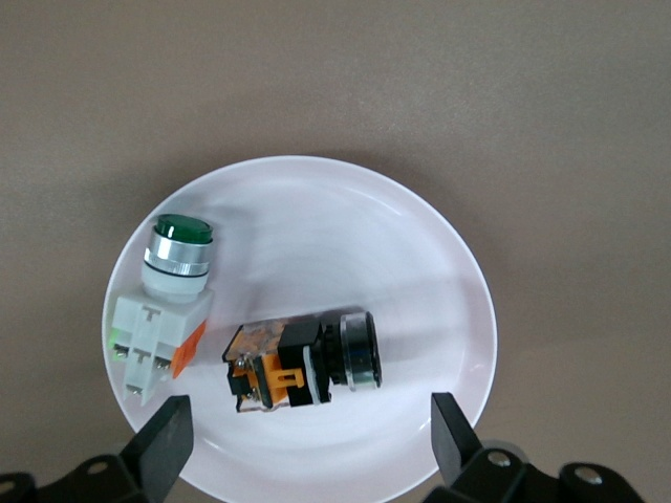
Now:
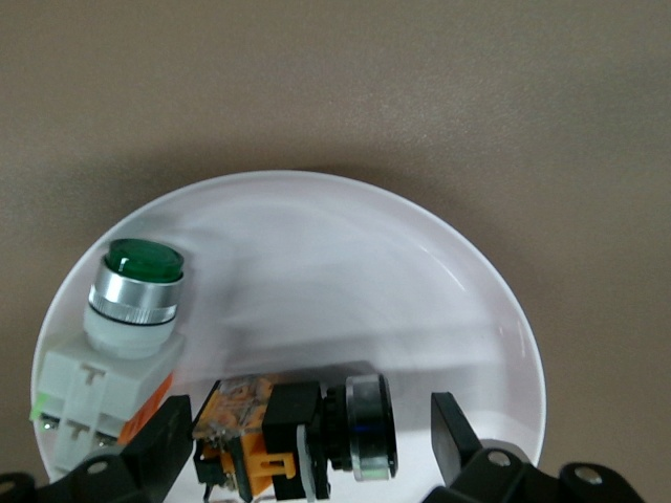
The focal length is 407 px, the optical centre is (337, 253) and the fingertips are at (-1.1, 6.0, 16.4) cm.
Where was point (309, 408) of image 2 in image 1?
[312, 335]
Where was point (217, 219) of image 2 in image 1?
[238, 196]
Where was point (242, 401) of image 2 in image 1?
[261, 336]
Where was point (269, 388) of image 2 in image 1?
[282, 327]
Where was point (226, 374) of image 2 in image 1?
[248, 320]
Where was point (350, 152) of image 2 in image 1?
[337, 140]
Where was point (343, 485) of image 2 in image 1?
[341, 396]
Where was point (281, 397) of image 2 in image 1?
[291, 330]
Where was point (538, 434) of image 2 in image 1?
[491, 362]
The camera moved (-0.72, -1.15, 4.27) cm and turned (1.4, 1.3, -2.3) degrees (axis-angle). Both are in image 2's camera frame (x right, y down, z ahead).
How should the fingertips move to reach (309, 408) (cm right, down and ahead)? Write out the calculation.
Match in image 1: (312, 335)
Lens distortion: small
With the camera's turn undone = (312, 335) rotated by (-1.4, -1.3, 2.3) degrees = (299, 344)
Parallax in y = 344 - 408 = -64 px
Pixels from centre = 344 - 253 = 91 px
Depth = (focal length * move down - pixels from centre * move ahead) / parallax = (407 * (-1.15) - 91 * 4.27) / (-64) = (-468.05 - 388.57) / (-64) = -856.62 / (-64) = 13.4 cm
Right of the camera = (x - centre x) * depth / focal length = (309 - 337) * 13.4 / 407 = -0.9 cm
Down from the camera = (y - centre y) * depth / focal length = (408 - 253) * 13.4 / 407 = 5.1 cm
From the fingertips = (right, down, depth) - fingertips = (-0.9, 5.1, 13.4) - (-1.1, 6.0, 16.4) = (0.2, -0.9, -3.0) cm
Between the fingers? maybe
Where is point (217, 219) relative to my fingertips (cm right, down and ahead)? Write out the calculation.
Match in image 1: (238, 196)
Lens distortion: small
With the camera's turn undone = (238, 196) rotated by (-1.4, -1.3, 2.3) degrees = (231, 202)
Parallax in y = 202 - 219 = -17 px
Pixels from centre = 202 - 253 = -51 px
Depth = (focal length * move down - pixels from centre * move ahead) / parallax = (407 * (-1.15) - (-51) * 4.27) / (-17) = (-468.05 - (-217.77)) / (-17) = -250.28 / (-17) = 14.7 cm
Right of the camera = (x - centre x) * depth / focal length = (217 - 337) * 14.7 / 407 = -4.3 cm
Down from the camera = (y - centre y) * depth / focal length = (219 - 253) * 14.7 / 407 = -1.2 cm
From the fingertips = (right, down, depth) - fingertips = (-4.3, -1.2, 14.7) - (-1.1, 6.0, 16.4) = (-3.2, -7.2, -1.7) cm
Between the fingers? no
